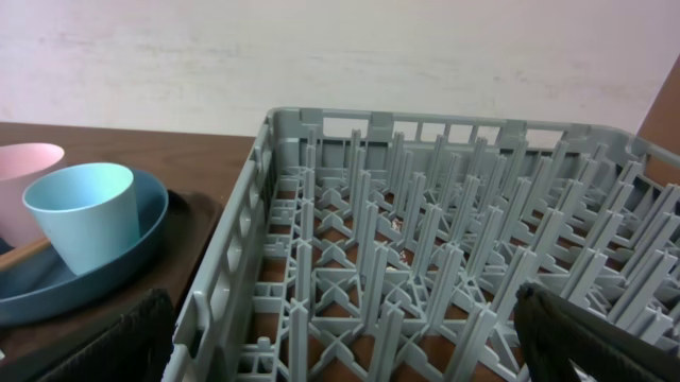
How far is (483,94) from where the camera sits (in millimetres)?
570

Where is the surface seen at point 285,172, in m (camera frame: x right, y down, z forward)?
(-0.050, -0.017, 0.334)

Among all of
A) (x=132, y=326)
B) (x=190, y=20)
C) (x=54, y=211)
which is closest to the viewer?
(x=132, y=326)

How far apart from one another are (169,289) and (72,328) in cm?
7.2

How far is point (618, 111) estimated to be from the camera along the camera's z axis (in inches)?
22.90

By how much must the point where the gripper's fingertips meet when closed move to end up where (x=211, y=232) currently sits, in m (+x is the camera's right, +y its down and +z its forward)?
(-0.135, 0.012, 0.277)

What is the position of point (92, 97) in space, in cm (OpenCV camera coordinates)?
(-41.2, -15.7, 57.7)

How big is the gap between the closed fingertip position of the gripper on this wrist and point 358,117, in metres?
0.253

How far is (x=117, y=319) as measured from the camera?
0.240 ft

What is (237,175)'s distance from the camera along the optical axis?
1.619 ft

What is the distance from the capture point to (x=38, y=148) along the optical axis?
334mm

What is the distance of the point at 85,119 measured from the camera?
0.597 meters

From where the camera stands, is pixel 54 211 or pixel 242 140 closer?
pixel 54 211

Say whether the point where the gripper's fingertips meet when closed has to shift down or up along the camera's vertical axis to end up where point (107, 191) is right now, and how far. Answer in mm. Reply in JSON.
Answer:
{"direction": "up", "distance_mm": 33}

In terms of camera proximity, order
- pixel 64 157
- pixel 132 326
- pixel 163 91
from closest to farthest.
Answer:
1. pixel 132 326
2. pixel 64 157
3. pixel 163 91

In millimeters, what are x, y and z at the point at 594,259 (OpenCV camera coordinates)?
(163, 44, 216)

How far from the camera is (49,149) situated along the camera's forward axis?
1.092 ft

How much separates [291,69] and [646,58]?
0.561 m

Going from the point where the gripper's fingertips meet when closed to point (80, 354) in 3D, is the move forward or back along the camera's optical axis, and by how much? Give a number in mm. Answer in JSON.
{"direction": "back", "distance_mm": 33}

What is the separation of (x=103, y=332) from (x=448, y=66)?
57.6 centimetres

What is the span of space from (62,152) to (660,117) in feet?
2.731

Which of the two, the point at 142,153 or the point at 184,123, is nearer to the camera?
the point at 142,153

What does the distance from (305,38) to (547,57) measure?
38.2 centimetres

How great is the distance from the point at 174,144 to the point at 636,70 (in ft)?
2.483

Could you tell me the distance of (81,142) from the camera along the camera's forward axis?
1.804ft

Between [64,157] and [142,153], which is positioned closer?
[64,157]

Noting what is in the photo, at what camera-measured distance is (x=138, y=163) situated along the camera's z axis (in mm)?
501
